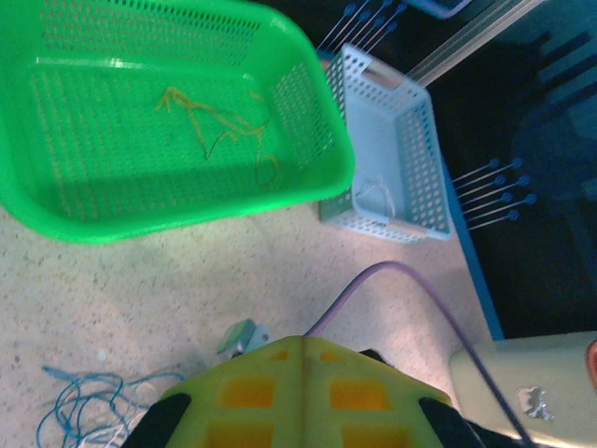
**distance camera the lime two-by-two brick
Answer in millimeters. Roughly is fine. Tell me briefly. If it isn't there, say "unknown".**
unknown

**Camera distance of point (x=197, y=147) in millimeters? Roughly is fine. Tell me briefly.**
The distance from the camera to point (x=197, y=147) is 454 mm.

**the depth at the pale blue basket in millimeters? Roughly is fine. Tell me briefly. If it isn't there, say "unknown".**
The z-distance from the camera to the pale blue basket is 654 mm.

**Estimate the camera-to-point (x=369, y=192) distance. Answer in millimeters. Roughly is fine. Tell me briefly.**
From the viewpoint of this photo, point (x=369, y=192) is 615 mm away.

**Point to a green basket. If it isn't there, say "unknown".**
(x=326, y=111)

